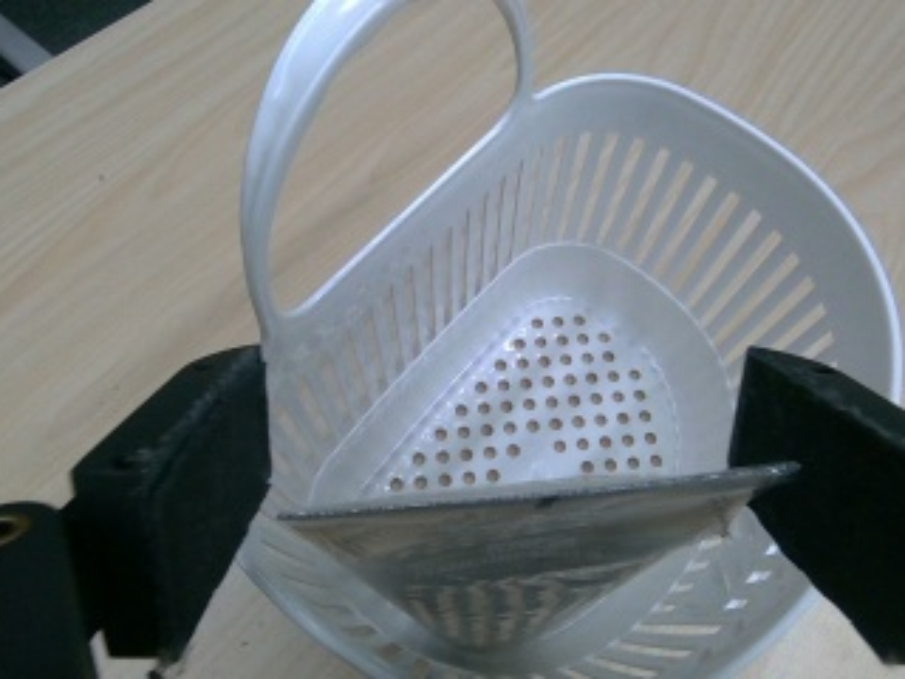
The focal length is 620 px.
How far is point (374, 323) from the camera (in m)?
0.163
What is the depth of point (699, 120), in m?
0.167
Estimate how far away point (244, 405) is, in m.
0.090
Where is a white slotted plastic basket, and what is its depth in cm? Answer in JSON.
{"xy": [516, 349], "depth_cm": 23.9}
